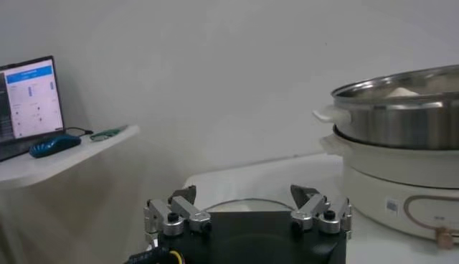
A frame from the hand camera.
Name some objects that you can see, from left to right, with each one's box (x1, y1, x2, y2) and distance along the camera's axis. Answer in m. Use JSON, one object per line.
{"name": "laptop", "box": [0, 56, 65, 161], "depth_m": 0.703}
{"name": "blue computer mouse", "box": [29, 134, 81, 158], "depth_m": 0.482}
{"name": "stainless steel steamer pot", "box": [313, 65, 459, 150], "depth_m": 0.294}
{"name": "white electric cooker", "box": [321, 134, 459, 248], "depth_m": 0.331}

